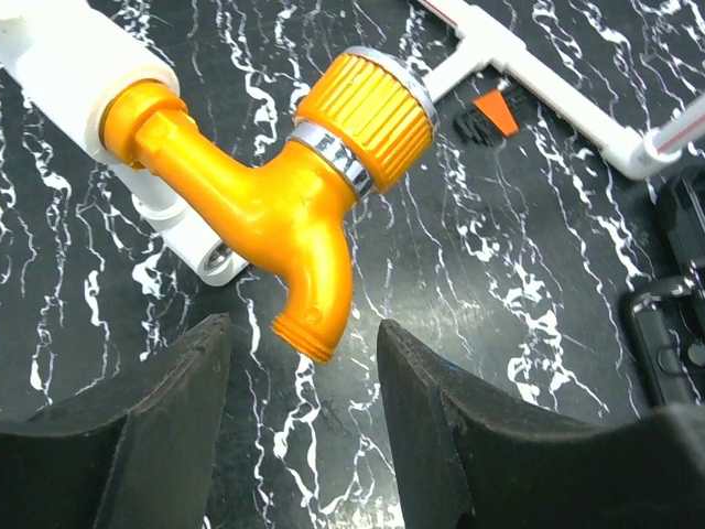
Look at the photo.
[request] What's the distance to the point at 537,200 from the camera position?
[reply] 48.0 cm.
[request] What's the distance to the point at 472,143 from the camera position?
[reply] 49.2 cm.
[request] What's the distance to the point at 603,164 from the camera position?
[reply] 49.6 cm.
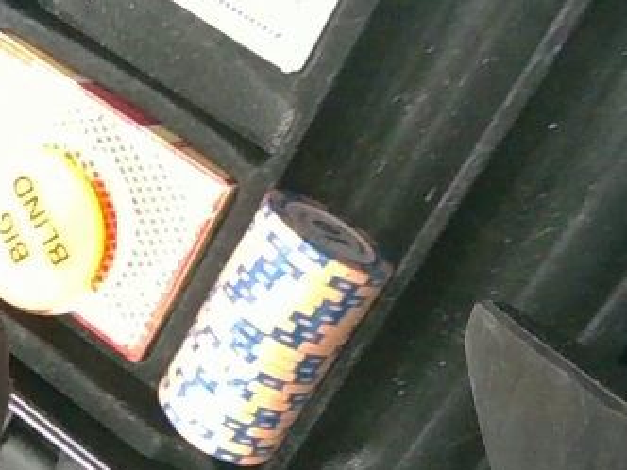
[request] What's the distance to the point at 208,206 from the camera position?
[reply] 23.1 cm.
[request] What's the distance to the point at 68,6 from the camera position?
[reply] 25.3 cm.
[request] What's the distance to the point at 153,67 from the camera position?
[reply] 24.8 cm.
